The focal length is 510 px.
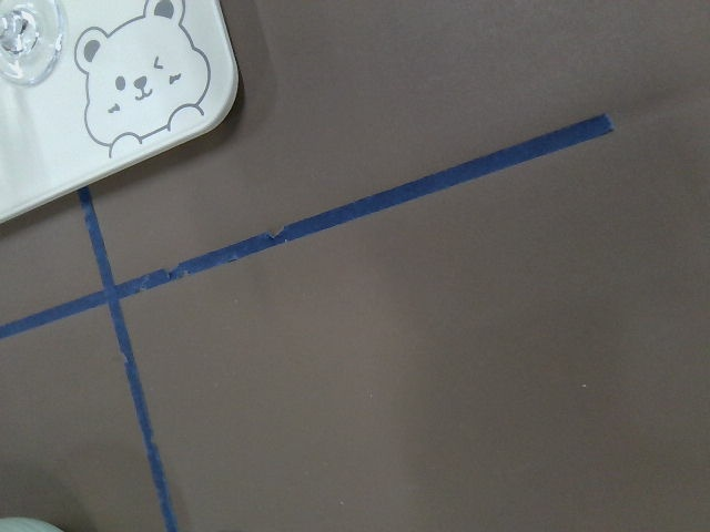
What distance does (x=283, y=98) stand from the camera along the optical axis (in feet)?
1.018

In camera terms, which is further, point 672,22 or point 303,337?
point 303,337

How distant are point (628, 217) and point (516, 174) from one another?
5.9 centimetres

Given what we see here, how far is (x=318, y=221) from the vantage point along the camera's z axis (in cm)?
30.6

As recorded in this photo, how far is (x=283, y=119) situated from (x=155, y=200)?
0.104 m

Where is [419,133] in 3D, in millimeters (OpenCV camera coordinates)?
(35, -73, 286)

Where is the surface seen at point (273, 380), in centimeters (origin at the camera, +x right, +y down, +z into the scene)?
(-5.2, 7.3, 31.9)

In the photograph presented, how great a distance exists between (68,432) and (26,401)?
45 mm

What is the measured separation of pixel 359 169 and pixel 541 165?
0.099m

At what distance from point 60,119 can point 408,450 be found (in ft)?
1.066

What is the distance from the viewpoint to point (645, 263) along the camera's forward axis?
25.4 cm

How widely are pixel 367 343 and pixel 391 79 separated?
0.151m

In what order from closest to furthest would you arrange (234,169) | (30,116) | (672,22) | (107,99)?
(672,22)
(234,169)
(107,99)
(30,116)

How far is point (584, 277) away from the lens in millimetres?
262

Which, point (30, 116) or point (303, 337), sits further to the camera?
point (30, 116)

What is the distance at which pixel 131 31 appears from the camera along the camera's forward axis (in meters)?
0.341

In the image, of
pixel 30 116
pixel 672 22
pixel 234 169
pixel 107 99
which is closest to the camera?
pixel 672 22

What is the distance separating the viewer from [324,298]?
1.006 ft

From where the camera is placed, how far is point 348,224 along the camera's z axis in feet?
0.985

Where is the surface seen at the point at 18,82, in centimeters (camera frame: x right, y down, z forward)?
(-24.7, -13.3, 37.3)

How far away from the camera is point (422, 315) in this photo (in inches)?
11.38

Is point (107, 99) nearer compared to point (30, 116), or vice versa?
point (107, 99)

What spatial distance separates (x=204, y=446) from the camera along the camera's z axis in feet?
1.102
